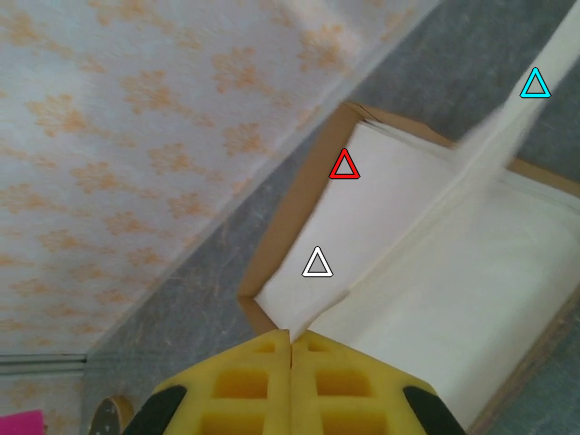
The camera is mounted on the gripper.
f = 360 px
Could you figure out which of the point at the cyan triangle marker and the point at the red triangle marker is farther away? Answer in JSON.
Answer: {"result": "point at the red triangle marker"}
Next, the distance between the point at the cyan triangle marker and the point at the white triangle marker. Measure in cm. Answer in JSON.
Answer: {"result_cm": 21.8}
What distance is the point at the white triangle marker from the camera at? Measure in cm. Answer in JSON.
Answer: {"result_cm": 32.5}
